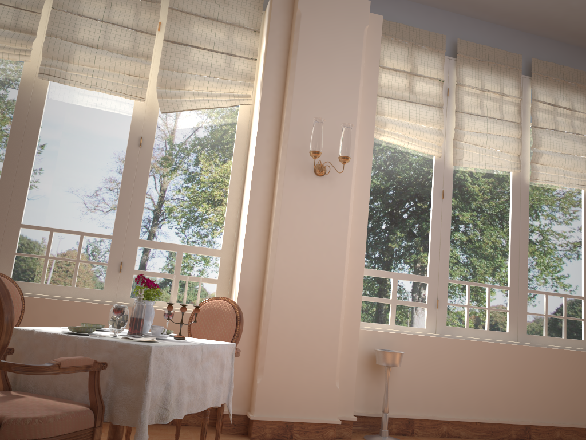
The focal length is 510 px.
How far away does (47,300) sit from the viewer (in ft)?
11.6

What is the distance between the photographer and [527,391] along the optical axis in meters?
4.42

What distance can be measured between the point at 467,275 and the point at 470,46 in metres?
2.22

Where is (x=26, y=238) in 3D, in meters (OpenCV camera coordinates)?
(-1.95, 0.09, 3.71)

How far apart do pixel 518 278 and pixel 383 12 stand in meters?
2.83

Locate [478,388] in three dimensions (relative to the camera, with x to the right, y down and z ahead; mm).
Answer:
(1574, 1376, 4300)

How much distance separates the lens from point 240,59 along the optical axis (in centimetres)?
412

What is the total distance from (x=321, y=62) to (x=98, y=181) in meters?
1.96

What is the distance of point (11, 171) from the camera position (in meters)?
3.74

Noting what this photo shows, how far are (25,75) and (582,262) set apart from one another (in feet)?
17.1

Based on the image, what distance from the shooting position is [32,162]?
12.4 ft

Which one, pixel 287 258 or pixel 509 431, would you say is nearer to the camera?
pixel 287 258

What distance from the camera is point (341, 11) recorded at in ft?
13.4

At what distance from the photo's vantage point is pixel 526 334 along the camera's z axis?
4.67 meters

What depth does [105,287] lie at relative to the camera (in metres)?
3.79

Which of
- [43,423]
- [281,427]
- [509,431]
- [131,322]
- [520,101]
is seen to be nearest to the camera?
[43,423]

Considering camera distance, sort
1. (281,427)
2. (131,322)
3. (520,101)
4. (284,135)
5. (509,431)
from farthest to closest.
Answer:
(520,101) → (509,431) → (284,135) → (281,427) → (131,322)

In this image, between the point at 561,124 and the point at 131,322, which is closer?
the point at 131,322

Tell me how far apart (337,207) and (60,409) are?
245cm

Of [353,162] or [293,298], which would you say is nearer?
[293,298]

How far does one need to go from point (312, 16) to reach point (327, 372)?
2.72 metres

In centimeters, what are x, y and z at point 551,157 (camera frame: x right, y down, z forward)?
(251, -66, 494)

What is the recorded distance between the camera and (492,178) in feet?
15.9
